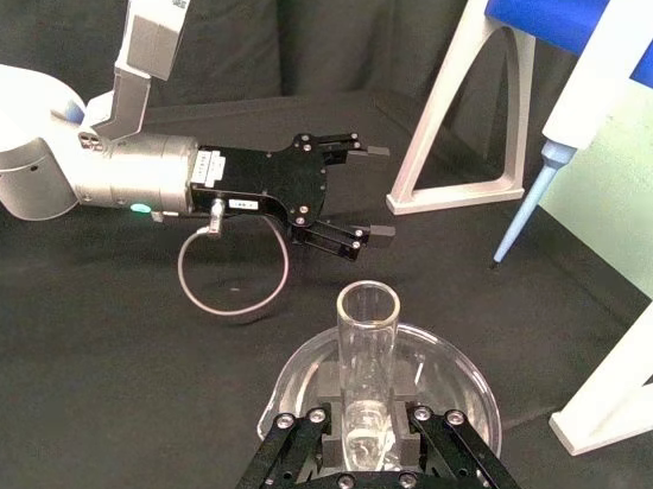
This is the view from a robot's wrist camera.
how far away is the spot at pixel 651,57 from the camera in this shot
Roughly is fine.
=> 0.26 metres
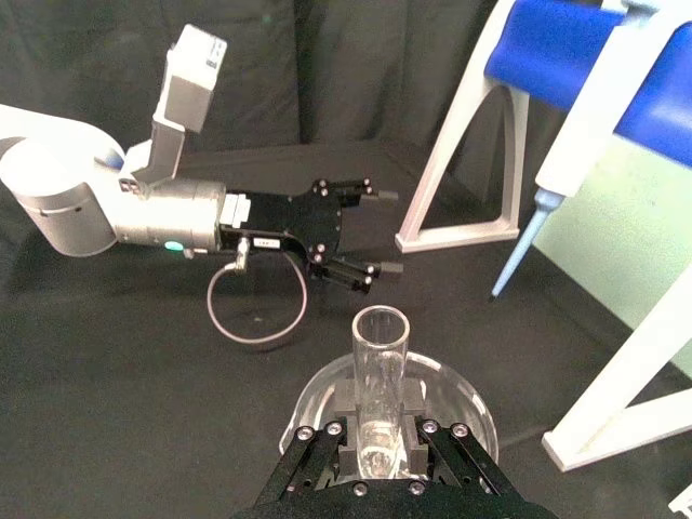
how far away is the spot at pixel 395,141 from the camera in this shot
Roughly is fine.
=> 0.80 metres
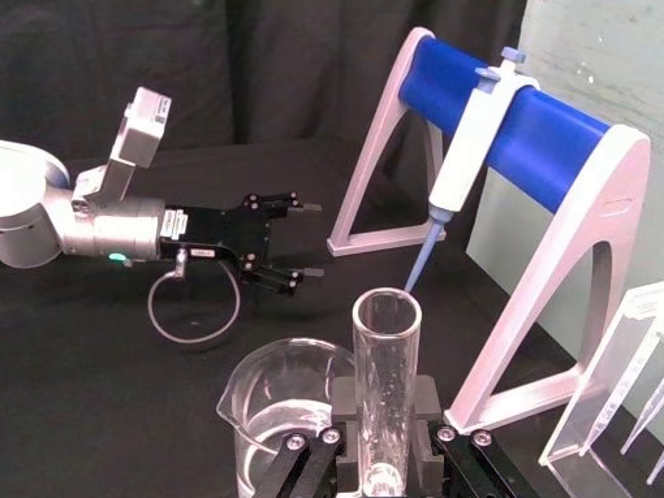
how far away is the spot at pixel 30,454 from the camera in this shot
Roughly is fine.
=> 0.41 metres
